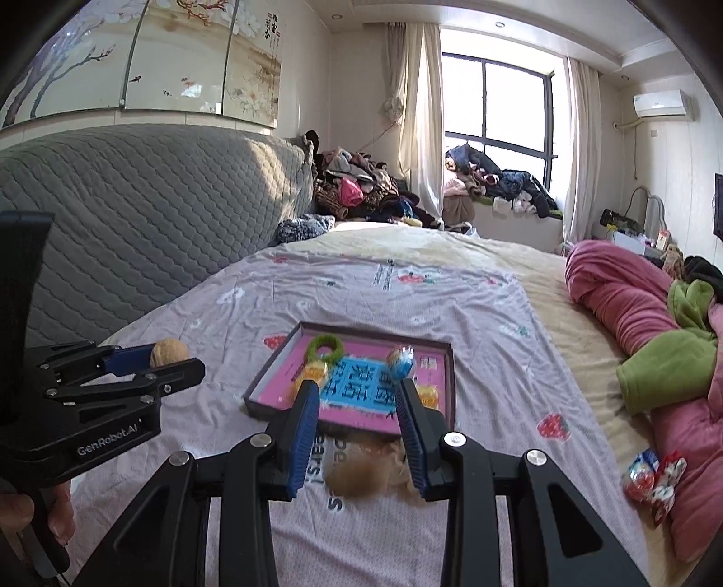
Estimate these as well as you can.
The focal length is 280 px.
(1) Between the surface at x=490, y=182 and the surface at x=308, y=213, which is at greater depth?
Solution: That would be the surface at x=490, y=182.
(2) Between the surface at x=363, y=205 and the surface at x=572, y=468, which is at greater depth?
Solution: That would be the surface at x=363, y=205.
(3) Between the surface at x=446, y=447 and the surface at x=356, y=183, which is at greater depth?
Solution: That would be the surface at x=356, y=183.
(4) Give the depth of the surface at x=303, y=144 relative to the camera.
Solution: Estimated at 1.61 m.
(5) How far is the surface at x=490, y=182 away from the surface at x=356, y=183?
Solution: About 1.54 m apart.
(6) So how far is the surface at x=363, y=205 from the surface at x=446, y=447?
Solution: Approximately 1.91 m.
